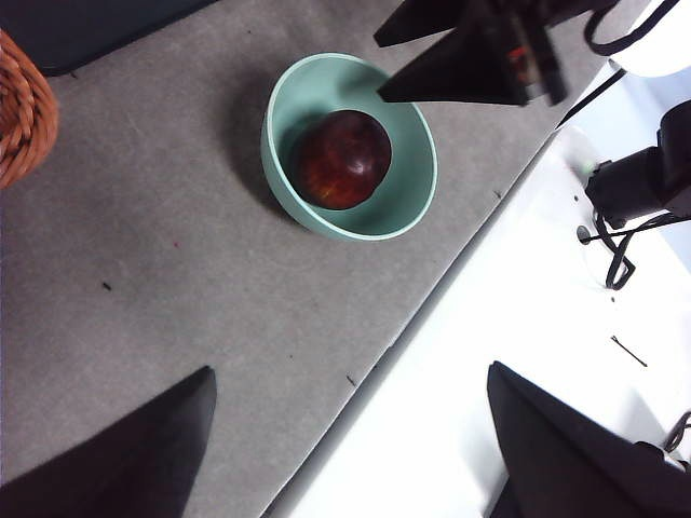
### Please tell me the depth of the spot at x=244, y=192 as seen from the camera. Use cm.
31.7 centimeters

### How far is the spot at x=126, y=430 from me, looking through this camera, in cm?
9.0 centimeters

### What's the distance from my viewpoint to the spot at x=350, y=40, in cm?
38.9 centimeters

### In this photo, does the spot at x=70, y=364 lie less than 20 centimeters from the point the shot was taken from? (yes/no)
no

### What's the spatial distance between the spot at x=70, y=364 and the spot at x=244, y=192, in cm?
13.8 centimeters

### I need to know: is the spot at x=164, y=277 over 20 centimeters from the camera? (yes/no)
yes

